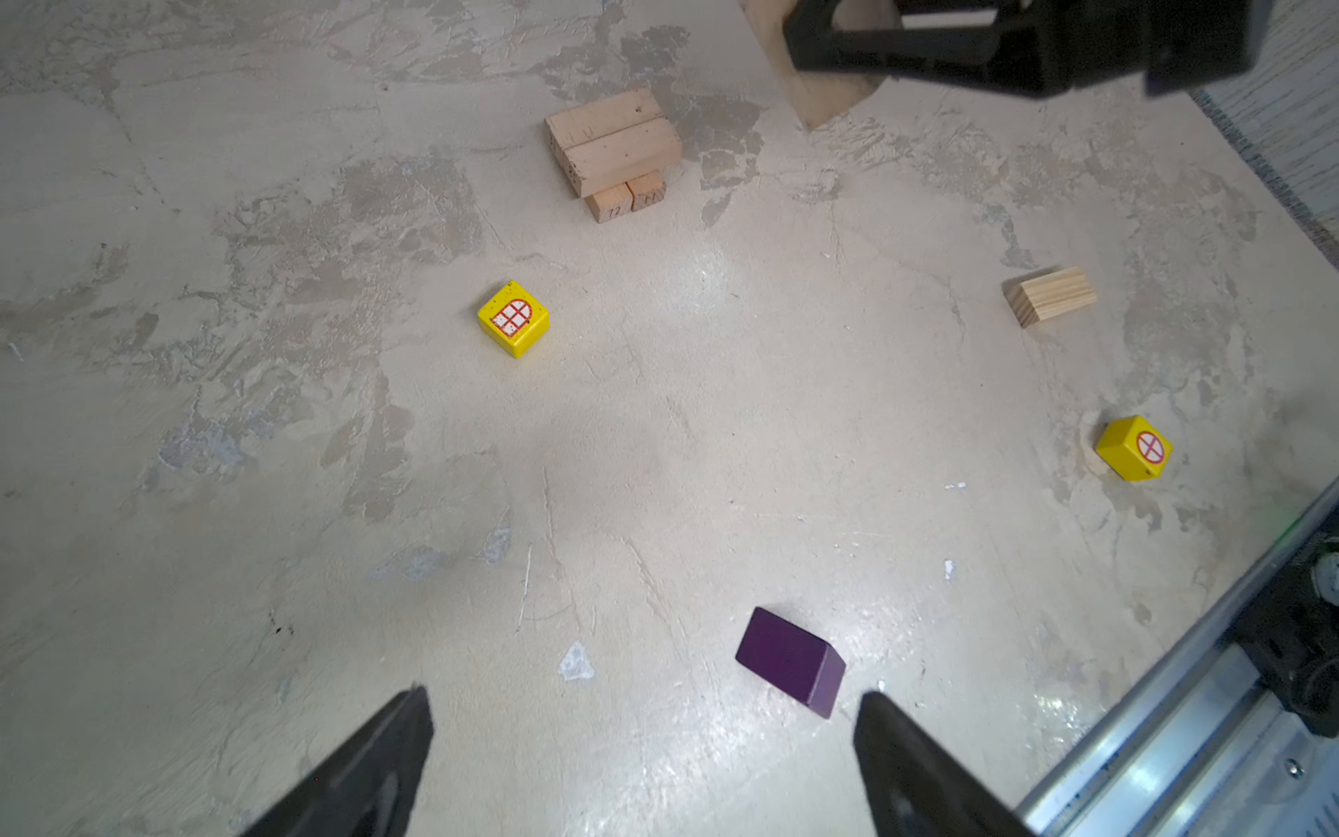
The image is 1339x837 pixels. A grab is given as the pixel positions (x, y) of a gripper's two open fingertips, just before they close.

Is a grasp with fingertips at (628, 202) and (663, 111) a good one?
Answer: No

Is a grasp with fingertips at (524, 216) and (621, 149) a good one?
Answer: No

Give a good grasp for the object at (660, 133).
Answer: [[538, 133], [610, 236]]

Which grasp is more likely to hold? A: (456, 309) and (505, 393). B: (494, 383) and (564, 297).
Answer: B

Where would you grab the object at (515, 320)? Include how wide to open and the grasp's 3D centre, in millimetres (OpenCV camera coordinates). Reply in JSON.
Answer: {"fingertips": [[484, 296], [548, 356]], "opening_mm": 51, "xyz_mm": [-75, -43, 279]}

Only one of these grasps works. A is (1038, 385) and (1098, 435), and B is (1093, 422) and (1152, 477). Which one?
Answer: B

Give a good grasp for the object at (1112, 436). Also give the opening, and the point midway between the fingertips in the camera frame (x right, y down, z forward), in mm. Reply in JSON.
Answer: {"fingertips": [[1109, 492], [1121, 401]], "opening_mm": 69, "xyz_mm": [328, 27, 324]}

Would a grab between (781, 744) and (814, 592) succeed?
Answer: Yes

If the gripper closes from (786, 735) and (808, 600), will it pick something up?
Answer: Yes

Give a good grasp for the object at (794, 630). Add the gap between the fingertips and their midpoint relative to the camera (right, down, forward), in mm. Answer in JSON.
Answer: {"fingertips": [[779, 718], [816, 616]], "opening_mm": 52, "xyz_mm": [83, 130, 249]}

